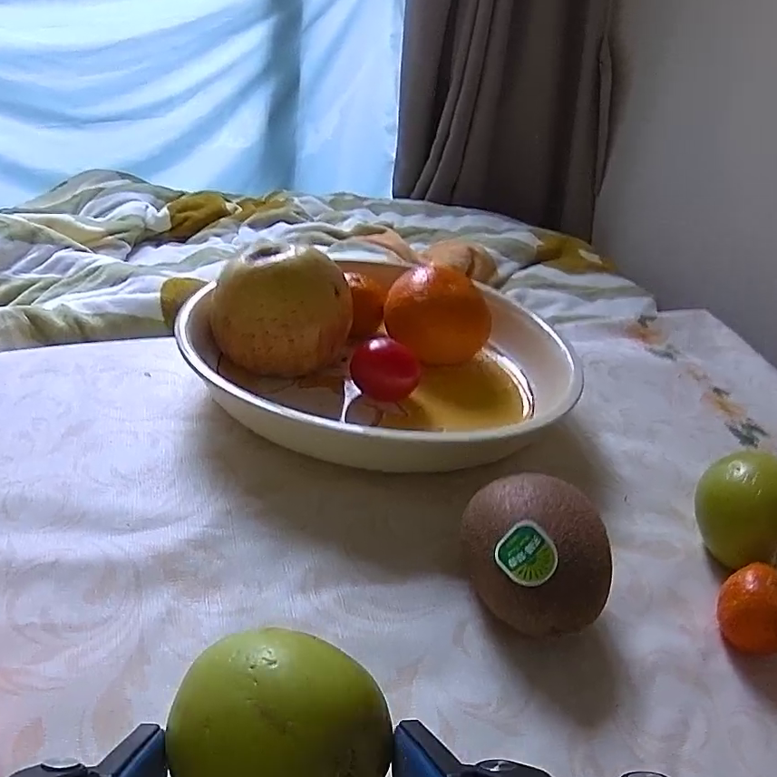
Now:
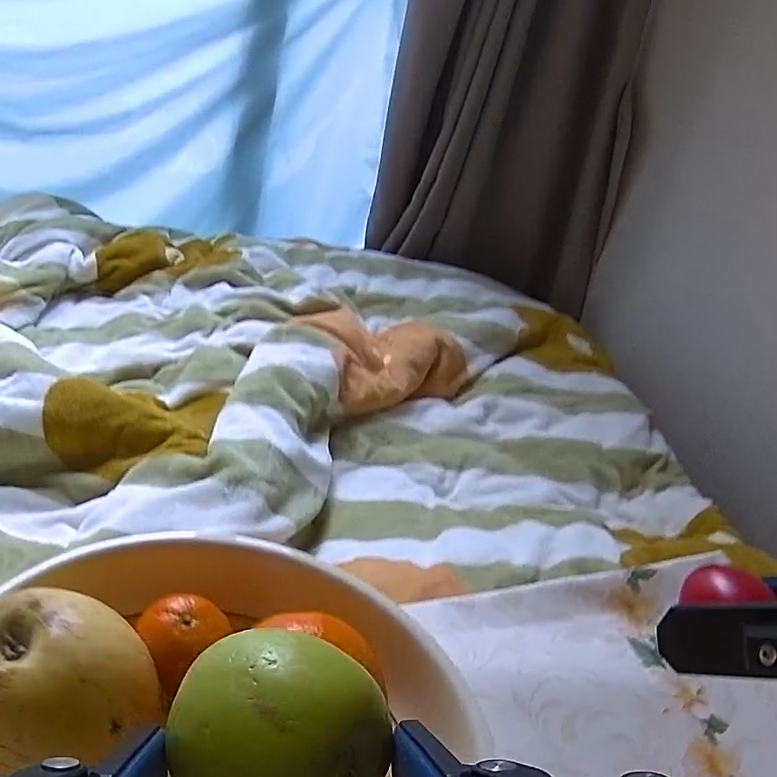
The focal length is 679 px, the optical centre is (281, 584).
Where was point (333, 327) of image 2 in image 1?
[383, 242]
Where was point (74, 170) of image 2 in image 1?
[127, 152]
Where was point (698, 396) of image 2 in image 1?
[699, 291]
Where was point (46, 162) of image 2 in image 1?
[101, 147]
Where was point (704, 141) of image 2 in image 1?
[674, 76]
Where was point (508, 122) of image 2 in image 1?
[505, 81]
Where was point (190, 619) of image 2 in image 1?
[361, 280]
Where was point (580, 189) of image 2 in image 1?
[575, 132]
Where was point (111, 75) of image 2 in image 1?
[153, 67]
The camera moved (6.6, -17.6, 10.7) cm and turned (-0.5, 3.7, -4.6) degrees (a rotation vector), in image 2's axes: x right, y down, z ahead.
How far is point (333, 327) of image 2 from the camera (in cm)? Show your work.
Same point in image 1: (383, 242)
Lens distortion: too large to triangulate
Depth by eye ≈ 76.2 cm
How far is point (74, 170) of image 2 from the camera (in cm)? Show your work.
Same point in image 1: (127, 152)
Lens distortion: too large to triangulate
Depth by eye ≈ 109.9 cm
